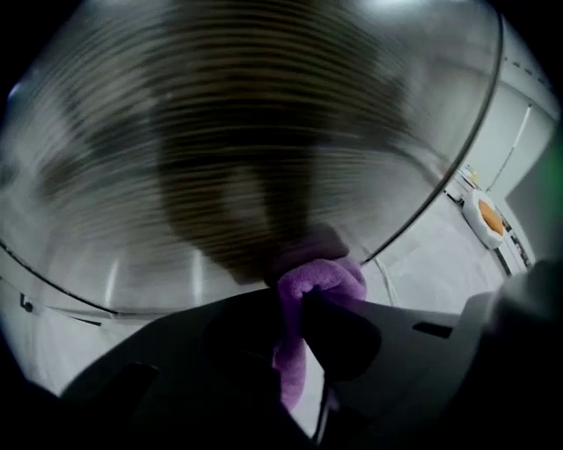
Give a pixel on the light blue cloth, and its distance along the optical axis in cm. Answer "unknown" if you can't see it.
unknown
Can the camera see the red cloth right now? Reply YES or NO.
NO
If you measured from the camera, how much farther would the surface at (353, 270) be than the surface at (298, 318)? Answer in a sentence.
The depth offset of the surface at (353, 270) relative to the surface at (298, 318) is 2.5 centimeters.
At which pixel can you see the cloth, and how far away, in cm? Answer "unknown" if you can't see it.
(320, 280), 9.1 centimeters
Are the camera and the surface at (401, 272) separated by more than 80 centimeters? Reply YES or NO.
NO
